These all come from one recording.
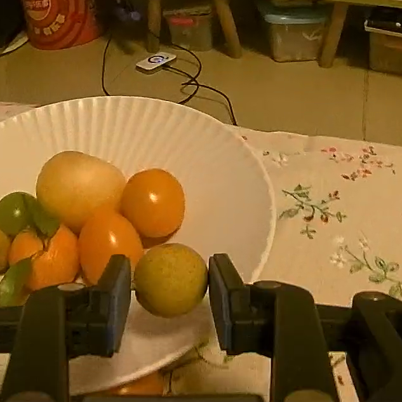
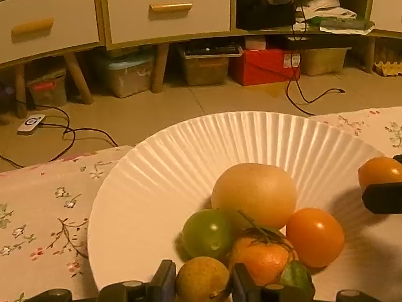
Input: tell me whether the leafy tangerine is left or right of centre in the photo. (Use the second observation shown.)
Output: right
